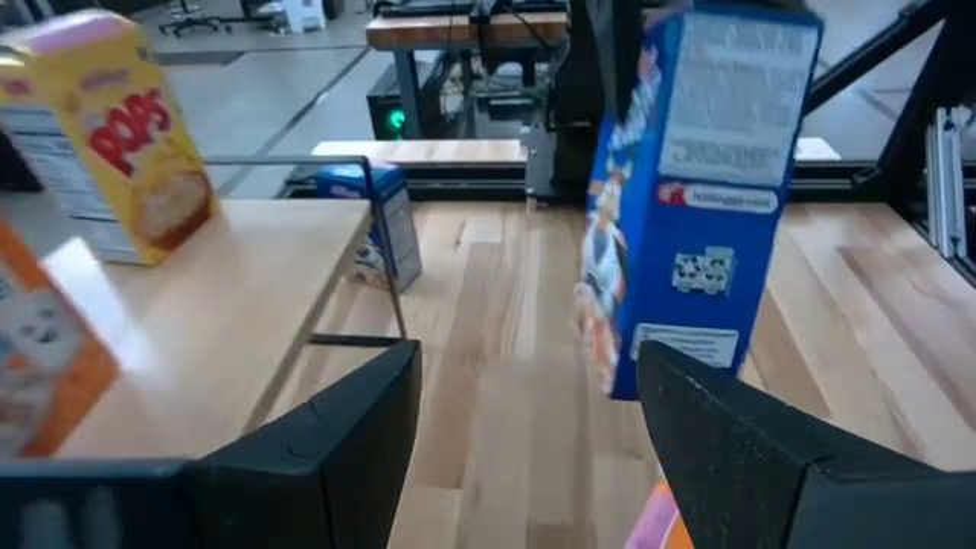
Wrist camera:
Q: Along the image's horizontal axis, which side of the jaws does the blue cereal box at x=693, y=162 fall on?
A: Right.
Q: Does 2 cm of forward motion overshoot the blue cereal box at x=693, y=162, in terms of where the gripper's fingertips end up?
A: No.
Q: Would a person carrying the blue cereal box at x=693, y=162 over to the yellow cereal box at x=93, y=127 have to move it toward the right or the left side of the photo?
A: Left.
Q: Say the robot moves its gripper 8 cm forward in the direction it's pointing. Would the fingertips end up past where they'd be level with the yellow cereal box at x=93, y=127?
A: No.
